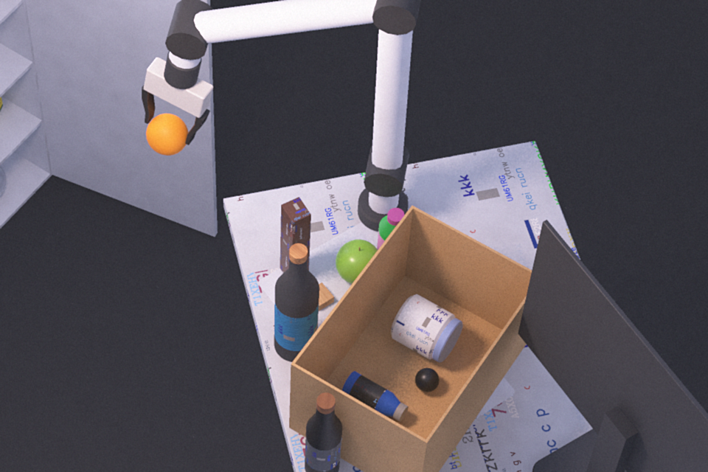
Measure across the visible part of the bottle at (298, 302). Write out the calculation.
True span ≈ 7.5 cm
Edge pixels: (274, 302), (318, 302)
Span in pixels = 318 - 274 = 44 px
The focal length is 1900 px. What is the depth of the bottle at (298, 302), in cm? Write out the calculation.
Distance from the camera = focal length · true span / span in pixels = 1900 · 7.5 / 44 = 323.9 cm
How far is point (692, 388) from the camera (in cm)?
442.4
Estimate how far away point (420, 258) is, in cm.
339.3
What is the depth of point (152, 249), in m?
4.574
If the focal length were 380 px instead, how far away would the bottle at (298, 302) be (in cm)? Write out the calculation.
Distance from the camera = focal length · true span / span in pixels = 380 · 7.5 / 44 = 64.8 cm
